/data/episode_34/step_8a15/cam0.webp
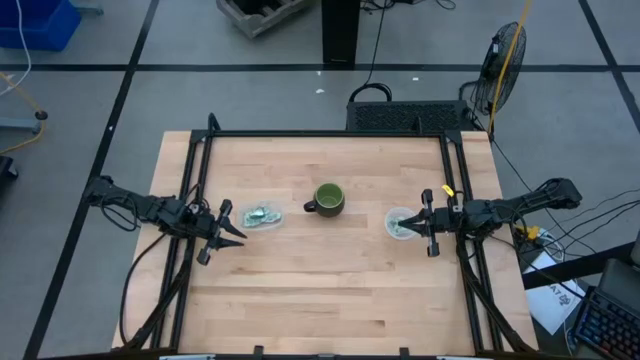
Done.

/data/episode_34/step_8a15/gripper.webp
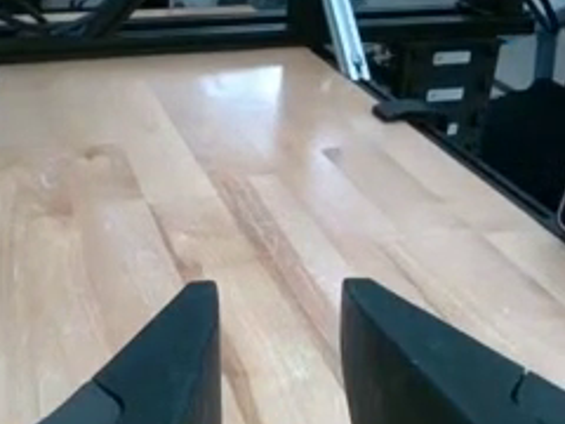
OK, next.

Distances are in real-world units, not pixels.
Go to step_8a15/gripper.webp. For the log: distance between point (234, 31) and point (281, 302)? 46.5 centimetres.
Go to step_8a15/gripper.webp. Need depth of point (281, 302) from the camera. 40.5 centimetres.
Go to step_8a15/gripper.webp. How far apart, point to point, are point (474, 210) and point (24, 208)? 29.3 centimetres.
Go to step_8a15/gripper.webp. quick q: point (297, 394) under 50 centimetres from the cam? Yes.
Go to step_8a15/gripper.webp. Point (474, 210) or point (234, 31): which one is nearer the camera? Point (474, 210).
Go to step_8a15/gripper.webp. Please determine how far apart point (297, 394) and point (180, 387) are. 28.2 centimetres.
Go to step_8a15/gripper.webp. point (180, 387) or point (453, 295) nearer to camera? Point (180, 387).
